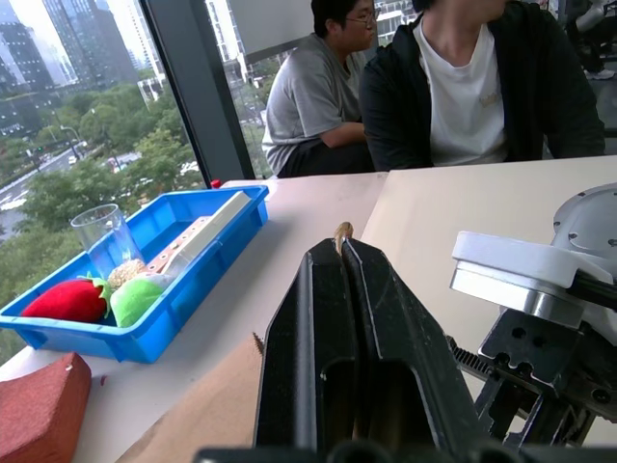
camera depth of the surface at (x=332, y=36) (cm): 119.6
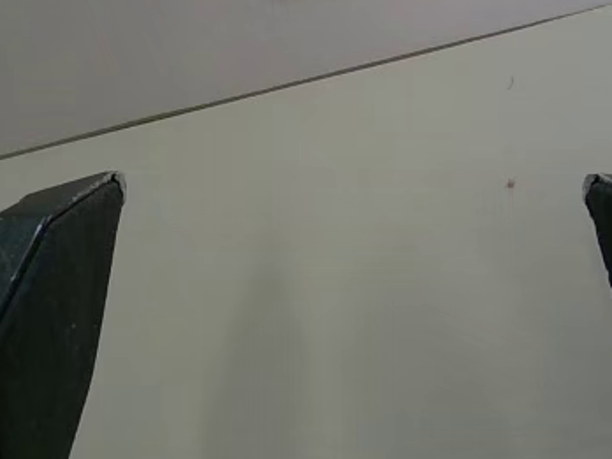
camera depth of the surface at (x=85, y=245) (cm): 8.6
